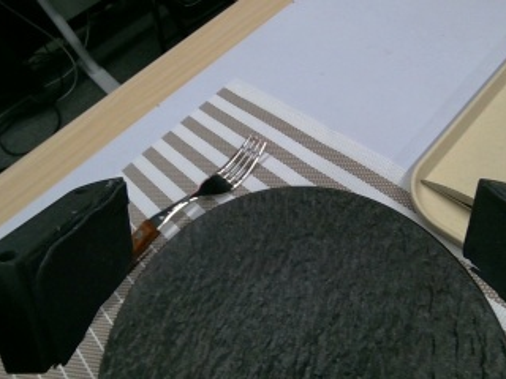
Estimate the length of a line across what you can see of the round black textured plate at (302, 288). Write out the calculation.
True size ≈ 19.0 cm
Edges: (138, 282), (472, 282)
Size in the image = 472 - 138 = 334 px
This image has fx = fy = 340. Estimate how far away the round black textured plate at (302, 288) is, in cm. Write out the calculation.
Distance = focal length × true size / size in the image = 340 × 19.0 / 334 = 19.3 cm
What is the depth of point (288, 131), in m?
0.286
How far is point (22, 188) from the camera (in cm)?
33.6
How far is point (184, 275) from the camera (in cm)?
21.4
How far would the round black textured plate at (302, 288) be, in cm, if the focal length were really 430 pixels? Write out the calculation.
Distance = focal length × true size / size in the image = 430 × 19.0 / 334 = 24.5 cm
